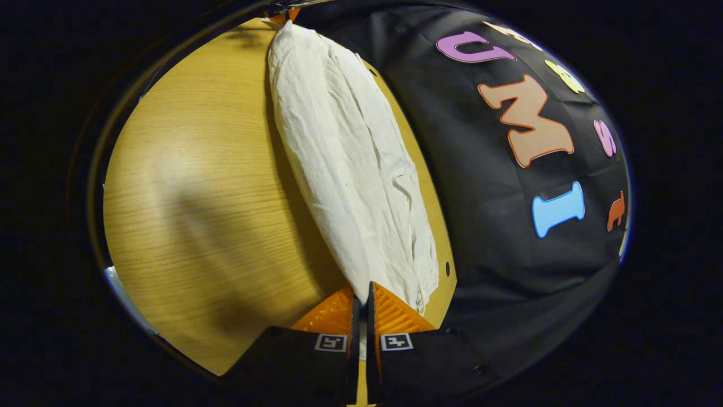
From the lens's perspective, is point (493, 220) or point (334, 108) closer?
point (334, 108)

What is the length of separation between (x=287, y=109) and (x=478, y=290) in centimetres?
92.3

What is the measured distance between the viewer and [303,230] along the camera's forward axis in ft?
0.489

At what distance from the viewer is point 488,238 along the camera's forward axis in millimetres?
570

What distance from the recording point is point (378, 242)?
23.3cm

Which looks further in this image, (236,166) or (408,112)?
(408,112)

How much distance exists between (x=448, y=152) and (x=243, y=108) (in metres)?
0.674

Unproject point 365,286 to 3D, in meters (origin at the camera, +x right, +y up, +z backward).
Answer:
(0.002, -0.065, -0.121)

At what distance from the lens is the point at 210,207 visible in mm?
91

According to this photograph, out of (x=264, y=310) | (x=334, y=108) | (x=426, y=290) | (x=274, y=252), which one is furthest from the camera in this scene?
(x=426, y=290)

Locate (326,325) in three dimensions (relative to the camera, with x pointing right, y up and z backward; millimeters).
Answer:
(-19, -70, -75)

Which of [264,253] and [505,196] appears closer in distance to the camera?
[264,253]

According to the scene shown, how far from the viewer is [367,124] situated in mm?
261

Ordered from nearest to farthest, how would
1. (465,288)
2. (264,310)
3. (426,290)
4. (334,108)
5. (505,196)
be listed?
(264,310) → (334,108) → (426,290) → (505,196) → (465,288)

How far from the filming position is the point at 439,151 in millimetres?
634

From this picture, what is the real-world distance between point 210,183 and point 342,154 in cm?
16.6

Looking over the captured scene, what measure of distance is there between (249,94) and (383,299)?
0.239 metres

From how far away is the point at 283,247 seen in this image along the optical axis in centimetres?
13.0

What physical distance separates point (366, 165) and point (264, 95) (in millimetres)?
167

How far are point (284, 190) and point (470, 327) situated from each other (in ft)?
2.879

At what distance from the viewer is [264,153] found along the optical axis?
0.435 feet

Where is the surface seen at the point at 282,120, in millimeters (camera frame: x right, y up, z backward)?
(-70, 86, -129)

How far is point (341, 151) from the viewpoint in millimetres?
226
